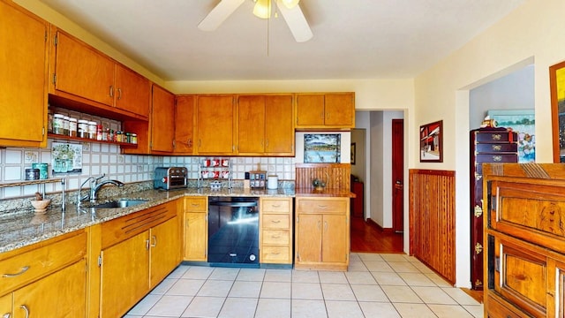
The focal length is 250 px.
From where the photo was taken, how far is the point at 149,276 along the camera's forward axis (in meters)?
2.32

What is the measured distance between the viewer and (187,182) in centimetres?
366

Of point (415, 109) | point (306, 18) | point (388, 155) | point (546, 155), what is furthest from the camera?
point (388, 155)

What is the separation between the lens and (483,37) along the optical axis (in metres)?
2.24

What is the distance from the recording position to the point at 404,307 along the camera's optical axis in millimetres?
2229

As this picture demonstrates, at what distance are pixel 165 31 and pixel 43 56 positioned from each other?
3.13ft

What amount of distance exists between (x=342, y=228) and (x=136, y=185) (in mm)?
2556

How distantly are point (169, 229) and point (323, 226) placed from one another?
5.60 ft

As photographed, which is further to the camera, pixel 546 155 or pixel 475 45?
pixel 475 45

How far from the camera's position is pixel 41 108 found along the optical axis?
162 cm

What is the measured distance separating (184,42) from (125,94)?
75 centimetres

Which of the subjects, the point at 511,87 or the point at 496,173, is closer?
the point at 496,173

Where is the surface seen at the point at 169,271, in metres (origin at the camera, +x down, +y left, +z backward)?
(1.21, 1.22, -2.70)

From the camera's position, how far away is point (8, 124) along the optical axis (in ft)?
4.70

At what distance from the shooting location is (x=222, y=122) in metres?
3.32

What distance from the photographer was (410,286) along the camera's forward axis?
2609 millimetres

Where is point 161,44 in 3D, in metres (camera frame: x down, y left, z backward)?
(-1.16, 1.22, -2.55)

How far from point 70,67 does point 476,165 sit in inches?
141

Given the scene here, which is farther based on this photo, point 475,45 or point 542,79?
point 475,45

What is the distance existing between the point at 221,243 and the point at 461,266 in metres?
2.61

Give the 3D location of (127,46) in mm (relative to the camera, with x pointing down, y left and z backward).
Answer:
(-1162, 1599, -2600)

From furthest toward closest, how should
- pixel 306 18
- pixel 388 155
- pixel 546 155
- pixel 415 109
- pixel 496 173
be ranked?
pixel 388 155 → pixel 415 109 → pixel 306 18 → pixel 546 155 → pixel 496 173

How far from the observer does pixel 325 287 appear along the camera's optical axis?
2.56 metres
